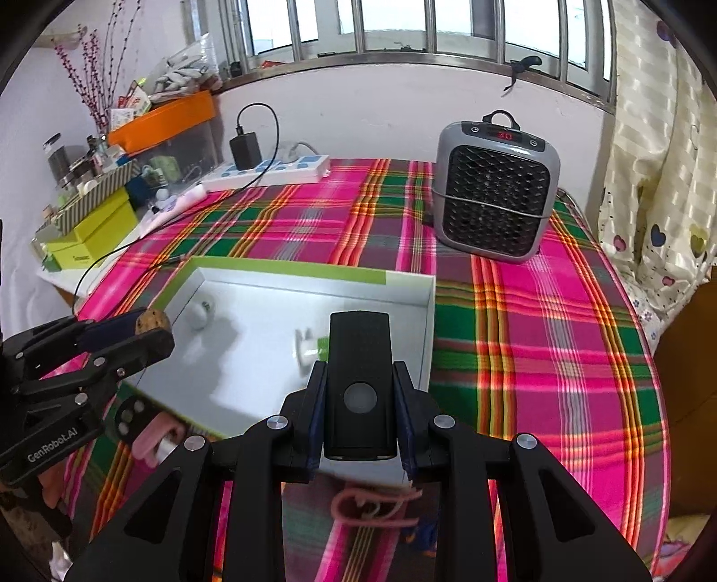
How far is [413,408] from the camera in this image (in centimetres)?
8.6

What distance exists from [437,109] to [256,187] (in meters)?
0.380

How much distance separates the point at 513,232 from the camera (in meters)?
0.220

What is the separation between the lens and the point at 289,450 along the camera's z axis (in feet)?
0.230

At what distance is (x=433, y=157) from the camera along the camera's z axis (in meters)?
0.510

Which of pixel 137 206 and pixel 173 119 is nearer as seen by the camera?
pixel 173 119

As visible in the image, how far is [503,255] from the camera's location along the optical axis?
0.797ft

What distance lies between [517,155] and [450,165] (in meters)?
0.061

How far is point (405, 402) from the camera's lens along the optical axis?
3.53 inches

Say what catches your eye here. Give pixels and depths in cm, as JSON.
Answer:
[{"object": "walnut", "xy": [153, 320], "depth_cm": 13.0}, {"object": "round button", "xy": [360, 399], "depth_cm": 10.1}, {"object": "grey heater", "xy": [495, 188], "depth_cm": 20.5}, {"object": "plaid cloth", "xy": [538, 336], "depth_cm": 19.7}]

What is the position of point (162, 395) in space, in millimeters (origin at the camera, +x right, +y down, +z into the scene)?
(-163, 80, 181)

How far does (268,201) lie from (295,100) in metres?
0.299

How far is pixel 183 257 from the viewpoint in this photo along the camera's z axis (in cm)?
30.4

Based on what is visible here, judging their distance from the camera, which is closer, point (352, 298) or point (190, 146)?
point (352, 298)

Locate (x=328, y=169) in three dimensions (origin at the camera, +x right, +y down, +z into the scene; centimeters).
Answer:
(-4.8, -22.9, 44.5)

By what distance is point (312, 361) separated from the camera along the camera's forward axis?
7.85 inches

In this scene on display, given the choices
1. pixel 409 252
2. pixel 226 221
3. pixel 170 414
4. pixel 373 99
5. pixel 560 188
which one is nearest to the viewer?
pixel 170 414

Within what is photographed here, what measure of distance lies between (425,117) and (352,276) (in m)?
0.442
